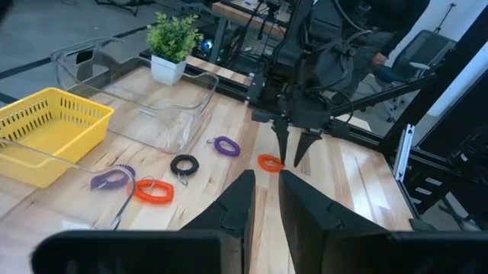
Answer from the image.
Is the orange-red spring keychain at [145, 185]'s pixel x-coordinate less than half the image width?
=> Yes
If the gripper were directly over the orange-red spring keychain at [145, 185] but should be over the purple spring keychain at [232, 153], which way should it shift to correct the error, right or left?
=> Right
